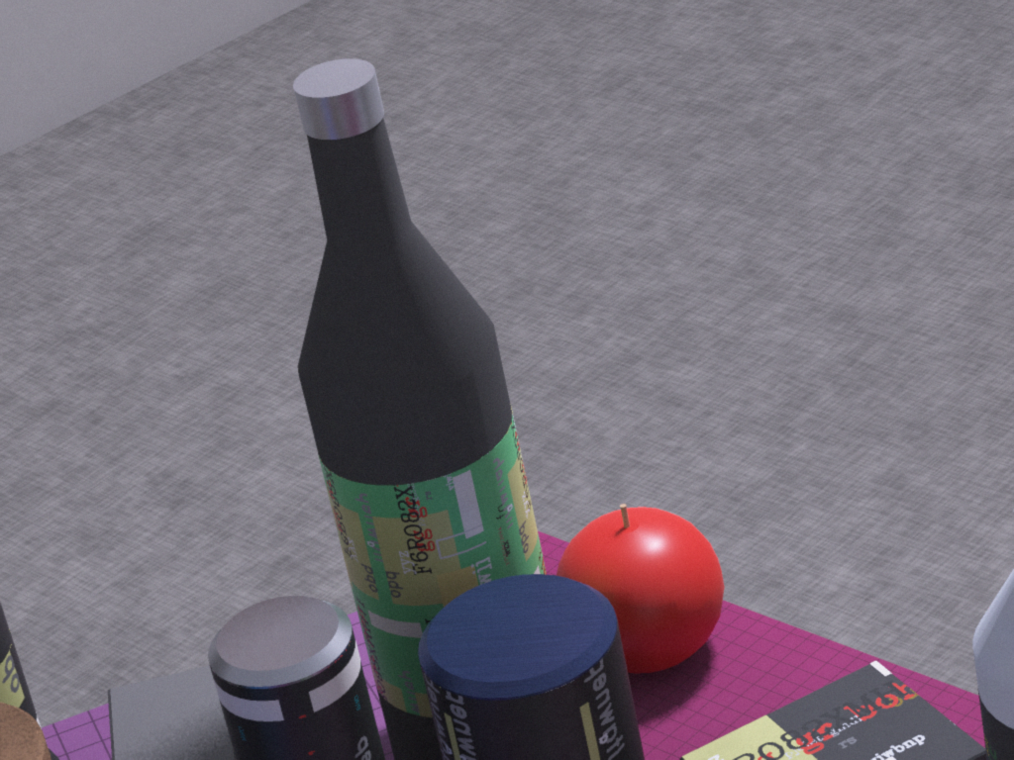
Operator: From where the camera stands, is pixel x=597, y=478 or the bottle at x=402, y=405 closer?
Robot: That's the bottle at x=402, y=405.
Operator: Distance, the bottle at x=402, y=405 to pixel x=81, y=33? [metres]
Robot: Somewhere around 2.83 metres.
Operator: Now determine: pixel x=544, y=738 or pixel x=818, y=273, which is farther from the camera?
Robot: Farther: pixel x=818, y=273
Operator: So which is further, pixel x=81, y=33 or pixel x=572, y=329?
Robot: Farther: pixel x=81, y=33
